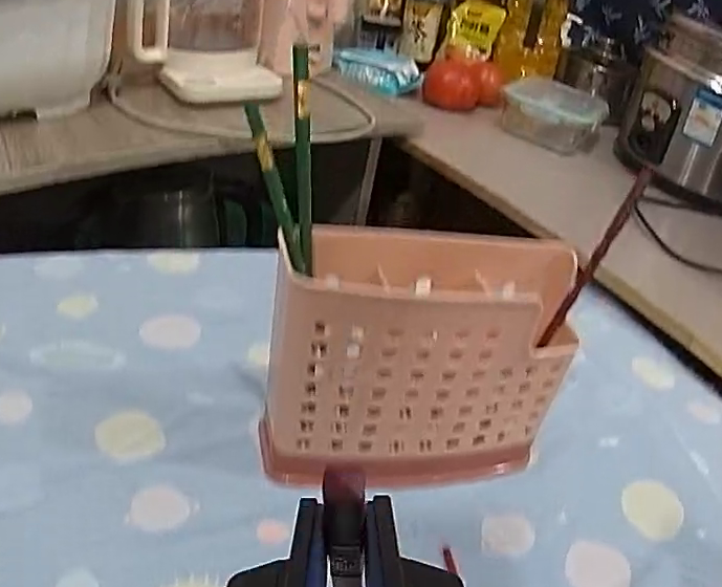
How far would I have to move to get from the spot at pixel (118, 82) to the spot at pixel (643, 0) in a straight line? Give it in centimetres.
Answer:
It's about 100.2 cm.
What's the z-distance of the spot at pixel (693, 290) from the camera? Give it in centimetres.
Answer:
It's about 65.3 cm away.
With the spot at pixel (467, 372) as zero, what's the depth of the spot at pixel (453, 52)? Give it in centimetres.
Answer:
It's 75.0 cm deeper.
